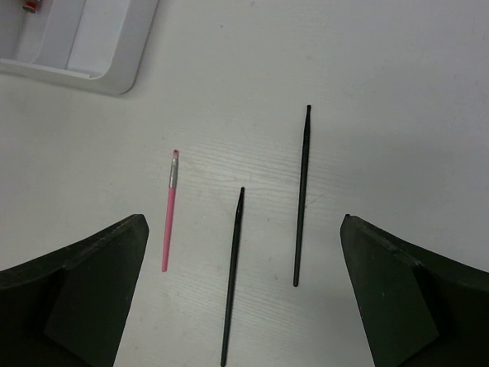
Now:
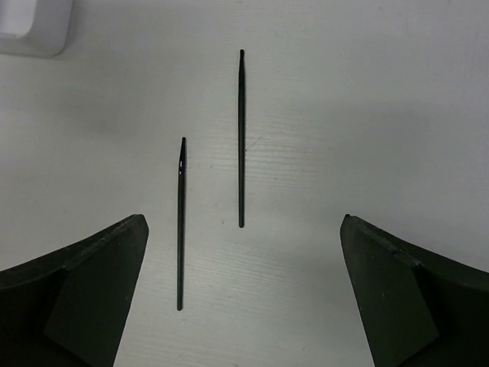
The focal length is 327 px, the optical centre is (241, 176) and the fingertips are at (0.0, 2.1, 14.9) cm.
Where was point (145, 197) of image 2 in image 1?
[197, 243]
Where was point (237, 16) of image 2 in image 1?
[306, 71]
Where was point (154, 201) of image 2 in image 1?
[206, 249]
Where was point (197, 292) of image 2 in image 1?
[243, 349]
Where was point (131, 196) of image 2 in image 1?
[183, 241]
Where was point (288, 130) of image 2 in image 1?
[351, 190]
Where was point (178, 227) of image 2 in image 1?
[230, 278]
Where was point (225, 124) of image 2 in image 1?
[287, 178]
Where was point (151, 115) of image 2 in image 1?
[212, 162]
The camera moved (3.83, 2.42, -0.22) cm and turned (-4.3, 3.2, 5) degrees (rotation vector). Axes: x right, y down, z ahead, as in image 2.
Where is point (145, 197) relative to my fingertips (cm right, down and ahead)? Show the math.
Same point in image 1: (197, 243)
Lens distortion: small
Without the rotation = (197, 243) rotated by (4.3, -3.2, -5) degrees = (184, 223)
Shift in x = 184 - 145 = 39 px
Pixels from centre = 184 - 241 = -57 px
Depth = (focal length * move right - pixels from centre * move ahead) / shift = (327 * 3.83 - (-57) * (-0.22)) / 39 = (1252.41 - 12.54) / 39 = 1239.87 / 39 = 31.8 cm
Right of the camera = (x - centre x) * depth / focal length = (145 - 241) * 31.8 / 327 = -9.3 cm
Down from the camera = (y - centre y) * depth / focal length = (197 - 176) * 31.8 / 327 = 2.0 cm
From the fingertips = (right, down, depth) - fingertips = (-9.3, 2.0, 31.8) - (0.0, 2.1, 14.9) = (-9.3, -0.1, 16.9) cm
Between the fingers? no
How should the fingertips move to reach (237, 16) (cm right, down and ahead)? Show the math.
Same point in image 1: (306, 71)
Lens distortion: small
Without the rotation = (306, 71) rotated by (4.3, -3.2, -5) degrees = (278, 40)
Shift in x = 278 - 237 = 41 px
Pixels from centre = 278 - 241 = 37 px
Depth = (focal length * move right - pixels from centre * move ahead) / shift = (327 * 3.83 - 37 * (-0.22)) / 41 = (1252.41 - (-8.14)) / 41 = 1260.55 / 41 = 30.7 cm
Right of the camera ~ -0.4 cm
Down from the camera ~ -15.2 cm
From the fingertips = (right, down, depth) - fingertips = (-0.4, -15.2, 30.7) - (0.0, 2.1, 14.9) = (-0.4, -17.3, 15.8) cm
Between the fingers? no
